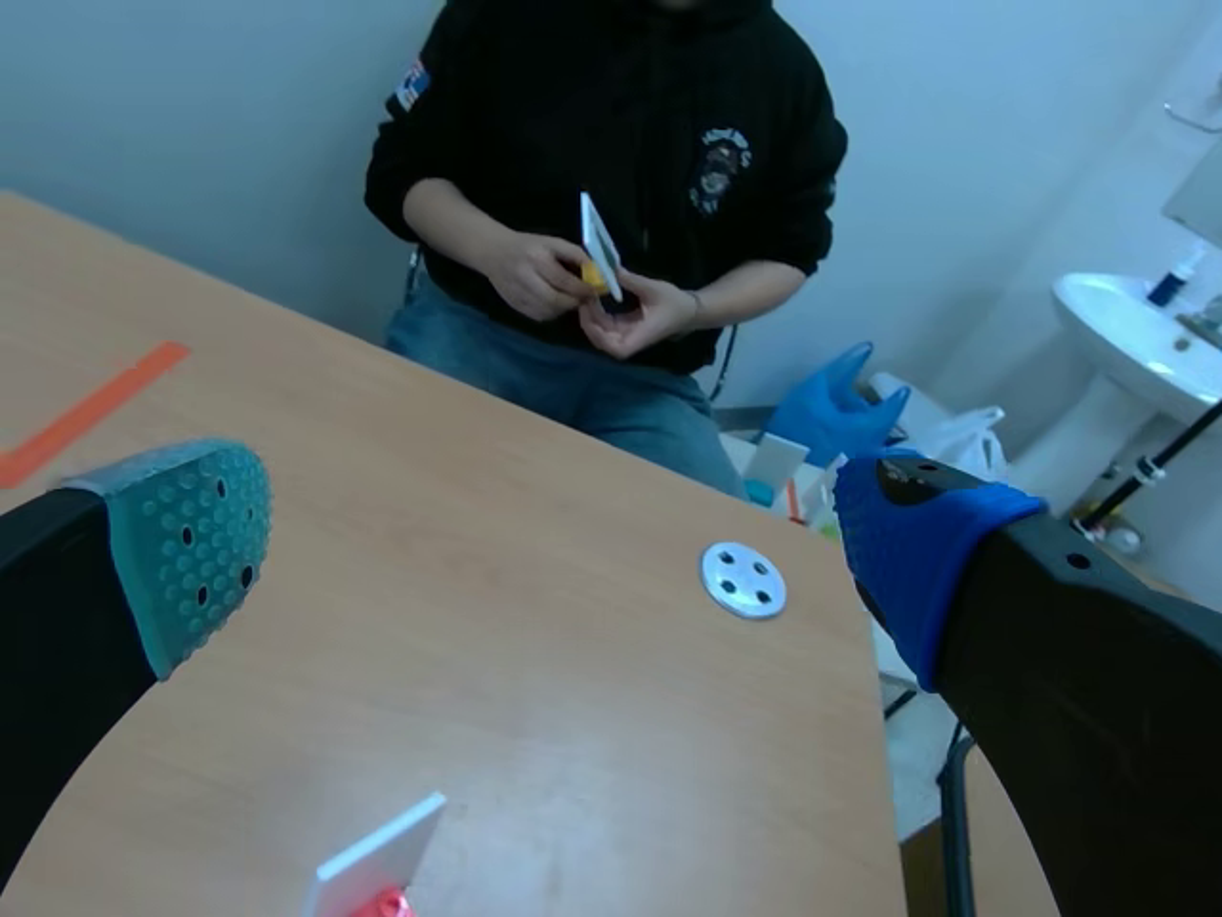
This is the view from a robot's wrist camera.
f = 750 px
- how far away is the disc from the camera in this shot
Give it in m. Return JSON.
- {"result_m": 0.596}
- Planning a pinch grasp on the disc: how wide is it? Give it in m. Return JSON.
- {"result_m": 0.076}
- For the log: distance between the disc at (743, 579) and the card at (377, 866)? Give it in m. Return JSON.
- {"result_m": 0.363}
